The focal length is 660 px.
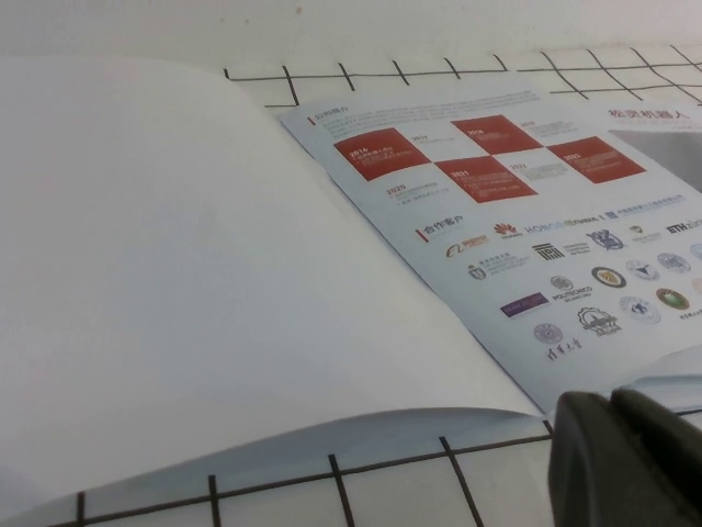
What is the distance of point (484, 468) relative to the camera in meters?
0.277

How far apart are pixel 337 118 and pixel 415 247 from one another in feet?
0.483

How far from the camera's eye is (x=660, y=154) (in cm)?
47.4

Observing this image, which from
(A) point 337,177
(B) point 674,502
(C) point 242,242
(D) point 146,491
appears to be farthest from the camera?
(A) point 337,177

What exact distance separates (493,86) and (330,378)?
1.134ft

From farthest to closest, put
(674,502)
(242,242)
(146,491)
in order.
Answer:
(242,242), (146,491), (674,502)

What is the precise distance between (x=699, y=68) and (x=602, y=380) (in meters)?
0.457

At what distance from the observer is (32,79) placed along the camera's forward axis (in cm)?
50.5

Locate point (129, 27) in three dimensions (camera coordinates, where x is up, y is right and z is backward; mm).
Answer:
(187, -166, -510)

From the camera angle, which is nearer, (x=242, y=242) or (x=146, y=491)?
(x=146, y=491)

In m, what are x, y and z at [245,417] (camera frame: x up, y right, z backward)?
(-0.055, -0.038, -0.249)

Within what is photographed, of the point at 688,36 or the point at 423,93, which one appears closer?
the point at 423,93

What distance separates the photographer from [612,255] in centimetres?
36.2

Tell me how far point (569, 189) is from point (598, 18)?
0.964 feet

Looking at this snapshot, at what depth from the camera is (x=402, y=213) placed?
15.21 inches

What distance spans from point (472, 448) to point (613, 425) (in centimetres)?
19.6

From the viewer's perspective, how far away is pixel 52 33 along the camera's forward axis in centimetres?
49.7

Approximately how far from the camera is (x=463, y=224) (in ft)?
1.224

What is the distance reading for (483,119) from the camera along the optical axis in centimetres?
47.6

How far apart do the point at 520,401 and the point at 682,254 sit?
151 mm

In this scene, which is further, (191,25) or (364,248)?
(191,25)

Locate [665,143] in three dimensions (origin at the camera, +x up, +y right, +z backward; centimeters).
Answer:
(9.4, 23.2, -48.6)

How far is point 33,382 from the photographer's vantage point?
28.0cm
